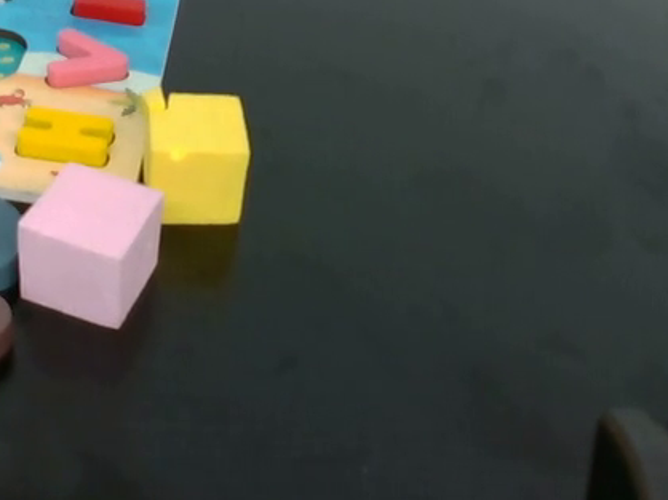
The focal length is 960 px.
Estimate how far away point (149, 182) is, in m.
0.27
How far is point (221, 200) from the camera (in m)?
0.27
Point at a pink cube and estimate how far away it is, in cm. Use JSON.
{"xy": [90, 234], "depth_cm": 23.3}
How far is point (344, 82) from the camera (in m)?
0.34
